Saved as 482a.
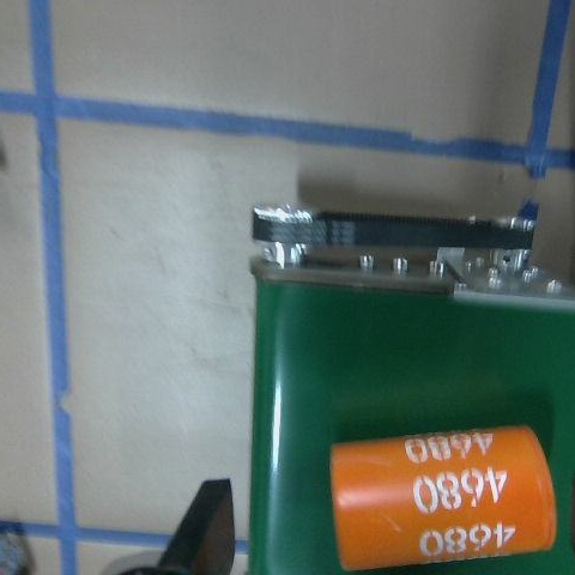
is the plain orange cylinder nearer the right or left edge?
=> right
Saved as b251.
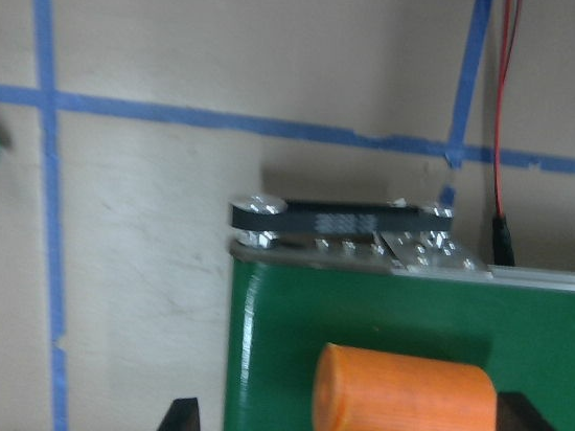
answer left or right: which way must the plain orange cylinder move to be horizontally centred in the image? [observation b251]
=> left
